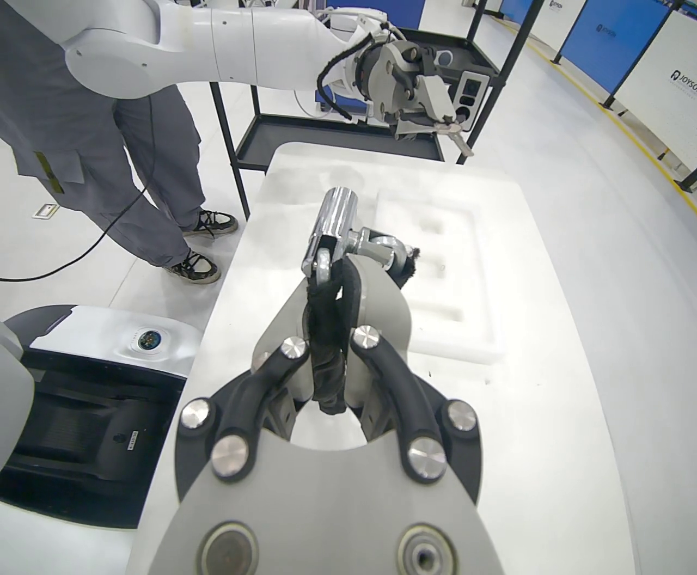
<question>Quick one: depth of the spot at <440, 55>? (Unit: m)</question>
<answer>0.713</answer>
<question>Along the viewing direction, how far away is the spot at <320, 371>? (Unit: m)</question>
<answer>0.115</answer>
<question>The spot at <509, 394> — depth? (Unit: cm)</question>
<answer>36.1</answer>
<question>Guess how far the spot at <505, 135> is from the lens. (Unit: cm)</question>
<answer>211.0</answer>
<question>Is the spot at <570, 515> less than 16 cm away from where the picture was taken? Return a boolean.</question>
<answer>false</answer>
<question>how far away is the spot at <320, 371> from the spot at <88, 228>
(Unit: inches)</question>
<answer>73.1</answer>
